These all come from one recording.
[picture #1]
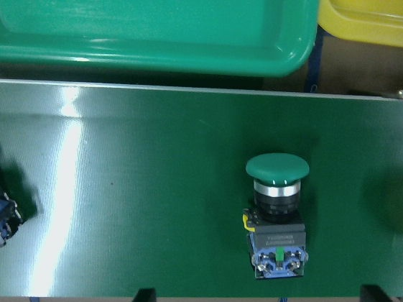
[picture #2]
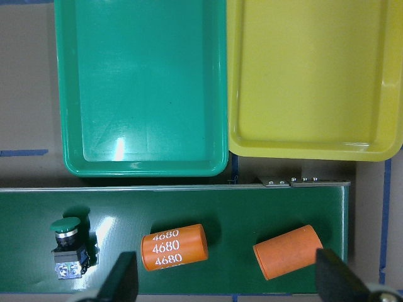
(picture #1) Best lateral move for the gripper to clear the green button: left.
